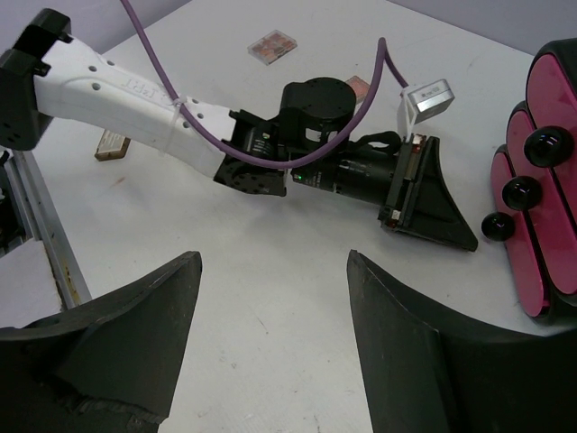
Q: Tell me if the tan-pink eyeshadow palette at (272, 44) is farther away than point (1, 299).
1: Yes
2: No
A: 1
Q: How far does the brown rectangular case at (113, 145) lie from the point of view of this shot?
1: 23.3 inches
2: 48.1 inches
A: 1
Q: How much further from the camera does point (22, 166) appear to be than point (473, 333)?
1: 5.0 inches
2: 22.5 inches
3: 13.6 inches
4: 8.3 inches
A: 2
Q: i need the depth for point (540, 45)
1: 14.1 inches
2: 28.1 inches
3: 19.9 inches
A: 3
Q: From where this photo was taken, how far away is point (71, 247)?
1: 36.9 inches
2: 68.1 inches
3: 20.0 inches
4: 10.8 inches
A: 3
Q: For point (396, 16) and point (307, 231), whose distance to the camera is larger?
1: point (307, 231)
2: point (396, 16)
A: 2
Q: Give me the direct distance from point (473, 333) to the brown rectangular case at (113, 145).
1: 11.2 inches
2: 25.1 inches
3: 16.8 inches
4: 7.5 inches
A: 2
